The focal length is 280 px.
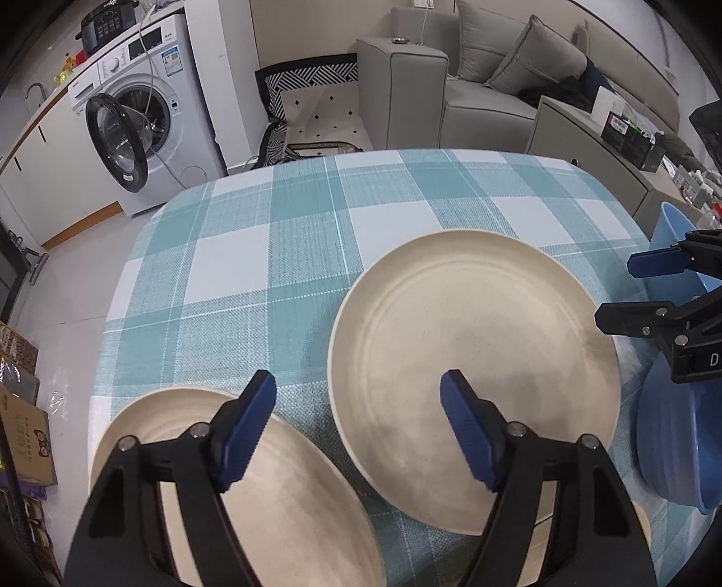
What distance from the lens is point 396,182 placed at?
271 millimetres

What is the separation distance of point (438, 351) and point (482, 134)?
92.1 centimetres

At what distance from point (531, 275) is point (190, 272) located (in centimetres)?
28.5

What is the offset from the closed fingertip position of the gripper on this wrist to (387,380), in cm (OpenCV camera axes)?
(1.7, 1.4, 3.0)

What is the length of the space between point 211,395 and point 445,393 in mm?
120

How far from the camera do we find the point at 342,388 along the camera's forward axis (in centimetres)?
13.9

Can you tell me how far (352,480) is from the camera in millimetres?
130

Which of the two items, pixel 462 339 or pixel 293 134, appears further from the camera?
pixel 293 134

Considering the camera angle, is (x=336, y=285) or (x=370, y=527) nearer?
(x=370, y=527)

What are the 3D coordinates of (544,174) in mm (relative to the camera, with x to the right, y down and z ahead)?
(262, -178, 297)

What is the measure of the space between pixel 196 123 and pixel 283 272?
104.6 centimetres

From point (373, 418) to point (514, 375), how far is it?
0.317ft

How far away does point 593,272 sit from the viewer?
20.3cm

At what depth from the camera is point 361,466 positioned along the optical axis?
0.361 feet

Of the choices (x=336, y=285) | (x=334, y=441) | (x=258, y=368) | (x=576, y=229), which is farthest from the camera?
(x=576, y=229)

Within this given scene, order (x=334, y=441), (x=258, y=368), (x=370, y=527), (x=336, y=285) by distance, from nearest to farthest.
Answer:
1. (x=370, y=527)
2. (x=334, y=441)
3. (x=258, y=368)
4. (x=336, y=285)

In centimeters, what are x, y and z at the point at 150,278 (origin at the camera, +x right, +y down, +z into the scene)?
(-20.4, -2.1, 21.3)

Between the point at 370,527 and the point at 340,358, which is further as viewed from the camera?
the point at 340,358

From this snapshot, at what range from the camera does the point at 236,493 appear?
0.121 meters

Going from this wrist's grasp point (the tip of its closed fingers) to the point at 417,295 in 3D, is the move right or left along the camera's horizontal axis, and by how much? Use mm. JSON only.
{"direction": "right", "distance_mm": 40}

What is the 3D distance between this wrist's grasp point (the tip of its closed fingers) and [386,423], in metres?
0.042

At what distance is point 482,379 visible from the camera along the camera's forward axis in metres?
0.158

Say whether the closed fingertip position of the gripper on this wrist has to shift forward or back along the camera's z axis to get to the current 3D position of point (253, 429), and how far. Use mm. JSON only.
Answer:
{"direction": "back", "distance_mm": 45}

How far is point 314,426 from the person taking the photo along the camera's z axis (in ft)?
0.485

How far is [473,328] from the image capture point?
176 millimetres

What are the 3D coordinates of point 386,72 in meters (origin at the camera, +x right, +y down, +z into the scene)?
(0.082, -0.683, 0.621)

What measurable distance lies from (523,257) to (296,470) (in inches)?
8.31
